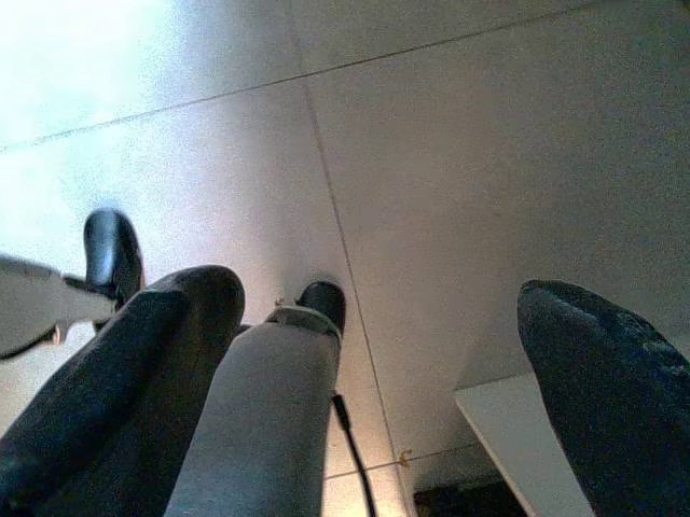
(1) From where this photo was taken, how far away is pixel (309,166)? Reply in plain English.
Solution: Close to 577 millimeters.
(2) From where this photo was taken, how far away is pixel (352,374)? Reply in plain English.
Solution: It's 619 millimeters away.
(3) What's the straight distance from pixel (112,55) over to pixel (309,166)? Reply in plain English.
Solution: roughly 300 millimeters
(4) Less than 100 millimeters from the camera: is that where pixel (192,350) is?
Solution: yep
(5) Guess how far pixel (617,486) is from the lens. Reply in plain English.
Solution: That's 68 millimeters.
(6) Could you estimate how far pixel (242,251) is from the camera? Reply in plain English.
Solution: I'd say 593 millimeters.
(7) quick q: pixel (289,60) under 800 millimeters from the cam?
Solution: yep
